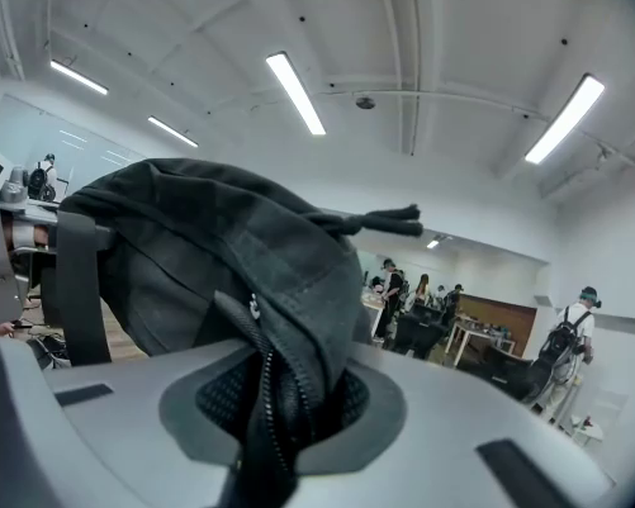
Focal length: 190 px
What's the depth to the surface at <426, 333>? 185.9 centimetres
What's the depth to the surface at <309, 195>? 360.8 centimetres
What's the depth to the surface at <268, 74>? 218.8 centimetres
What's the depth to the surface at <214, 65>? 199.1 centimetres
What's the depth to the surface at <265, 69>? 208.3 centimetres
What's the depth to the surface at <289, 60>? 121.7 centimetres
